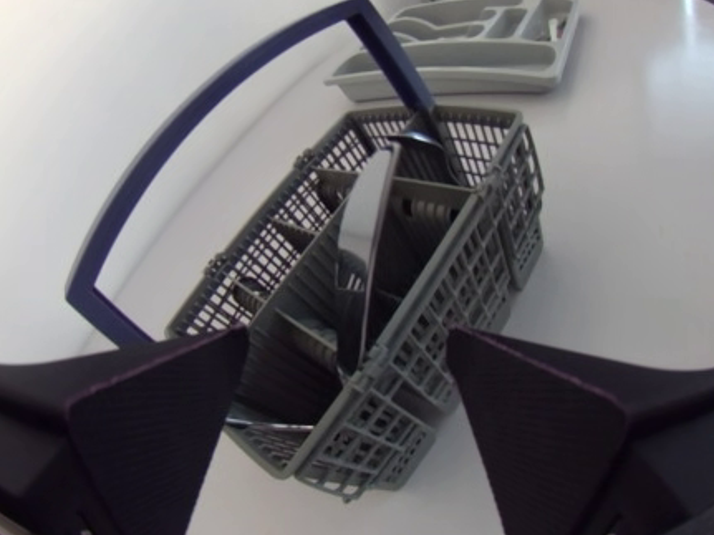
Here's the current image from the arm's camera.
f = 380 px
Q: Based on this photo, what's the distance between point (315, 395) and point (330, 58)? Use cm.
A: 80.7
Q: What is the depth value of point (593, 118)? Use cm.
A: 30.3
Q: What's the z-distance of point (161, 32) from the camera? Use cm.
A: 55.4
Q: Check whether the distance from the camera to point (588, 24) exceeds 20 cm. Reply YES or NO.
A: YES
